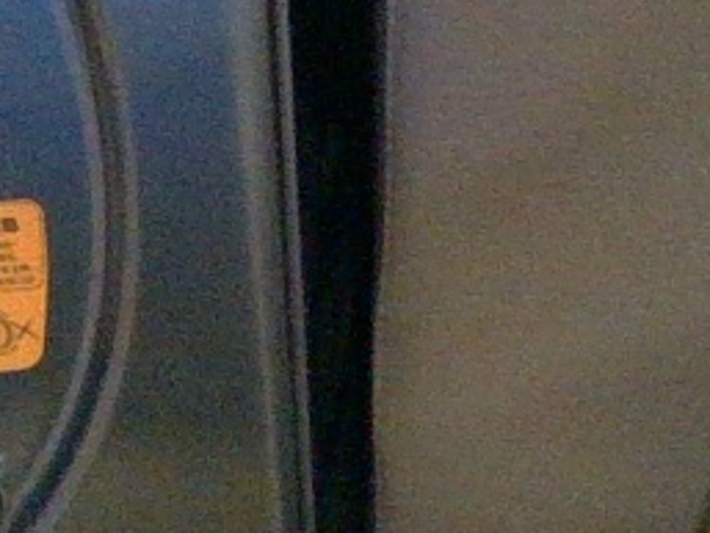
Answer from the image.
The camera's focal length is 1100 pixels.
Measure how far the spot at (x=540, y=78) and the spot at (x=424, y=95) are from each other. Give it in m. Approx. 0.032m
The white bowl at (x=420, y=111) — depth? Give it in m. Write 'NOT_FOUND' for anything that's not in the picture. NOT_FOUND
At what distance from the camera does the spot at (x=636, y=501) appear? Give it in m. Approx. 0.378m
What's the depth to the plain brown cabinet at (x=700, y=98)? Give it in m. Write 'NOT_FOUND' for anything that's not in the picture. Approx. 0.296m
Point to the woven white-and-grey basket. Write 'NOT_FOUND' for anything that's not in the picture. NOT_FOUND
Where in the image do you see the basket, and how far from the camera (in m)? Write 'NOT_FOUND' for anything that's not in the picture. NOT_FOUND
